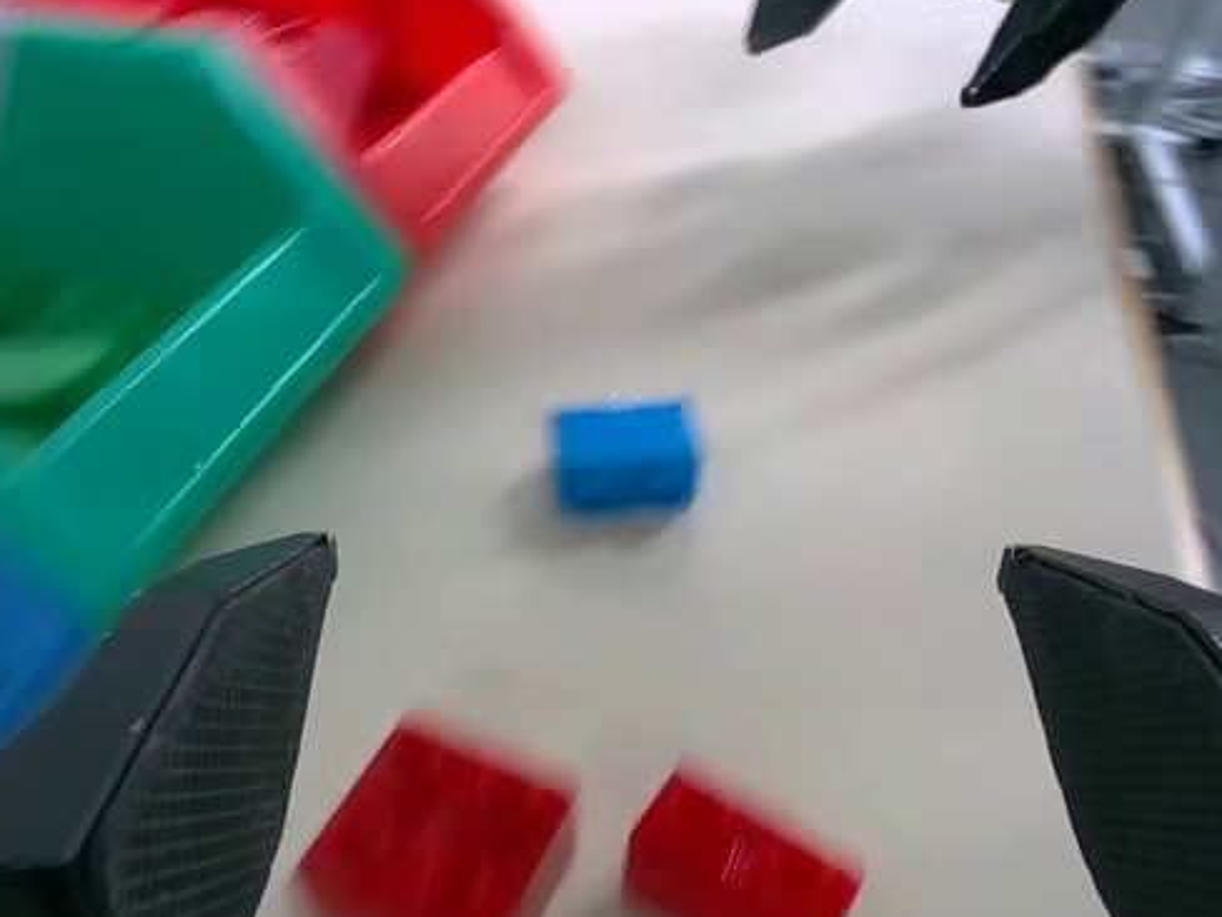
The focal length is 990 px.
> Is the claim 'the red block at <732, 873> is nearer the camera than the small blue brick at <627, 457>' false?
no
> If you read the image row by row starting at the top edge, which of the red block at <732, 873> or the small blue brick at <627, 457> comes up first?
the small blue brick
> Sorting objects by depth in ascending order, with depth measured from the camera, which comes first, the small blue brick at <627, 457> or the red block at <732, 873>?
the red block
